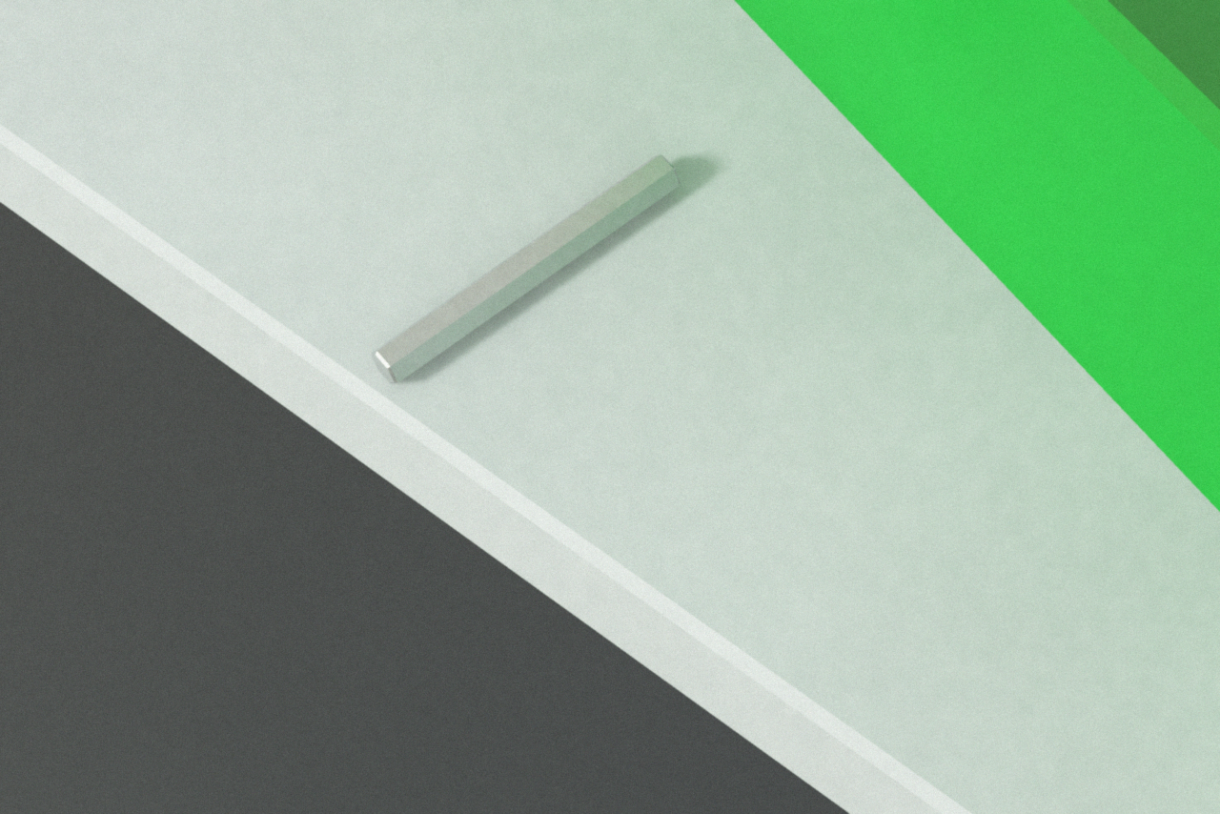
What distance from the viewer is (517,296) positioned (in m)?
0.421

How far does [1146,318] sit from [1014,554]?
0.041m

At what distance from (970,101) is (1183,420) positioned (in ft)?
0.189

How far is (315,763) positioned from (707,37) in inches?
29.48

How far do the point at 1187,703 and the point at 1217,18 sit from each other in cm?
12.1

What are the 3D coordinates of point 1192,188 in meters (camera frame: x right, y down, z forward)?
(0.079, -0.030, 0.360)

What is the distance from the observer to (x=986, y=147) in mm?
404

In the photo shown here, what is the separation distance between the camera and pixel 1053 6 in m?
0.363

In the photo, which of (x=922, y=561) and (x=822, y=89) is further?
(x=822, y=89)

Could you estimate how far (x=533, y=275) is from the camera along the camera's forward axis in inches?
16.57

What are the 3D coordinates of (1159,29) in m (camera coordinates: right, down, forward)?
(0.092, -0.063, 0.444)

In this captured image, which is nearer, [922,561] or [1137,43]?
[1137,43]

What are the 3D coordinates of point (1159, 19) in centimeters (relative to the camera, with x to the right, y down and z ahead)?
(9.2, -6.5, 44.5)

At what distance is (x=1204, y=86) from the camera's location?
1.441ft

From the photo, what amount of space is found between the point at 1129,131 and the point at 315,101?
142 millimetres

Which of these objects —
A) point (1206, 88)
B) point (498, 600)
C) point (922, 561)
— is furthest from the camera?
point (498, 600)

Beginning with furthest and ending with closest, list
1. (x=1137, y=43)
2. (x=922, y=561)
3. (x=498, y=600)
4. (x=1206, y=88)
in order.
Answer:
(x=498, y=600), (x=1206, y=88), (x=922, y=561), (x=1137, y=43)

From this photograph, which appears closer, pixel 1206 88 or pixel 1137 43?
pixel 1137 43

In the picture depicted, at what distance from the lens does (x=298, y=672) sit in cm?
116.8

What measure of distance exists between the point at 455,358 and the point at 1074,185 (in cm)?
10.0

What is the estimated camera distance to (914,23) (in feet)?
1.314

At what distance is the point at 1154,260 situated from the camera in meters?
0.380

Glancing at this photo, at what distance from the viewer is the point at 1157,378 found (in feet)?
1.313
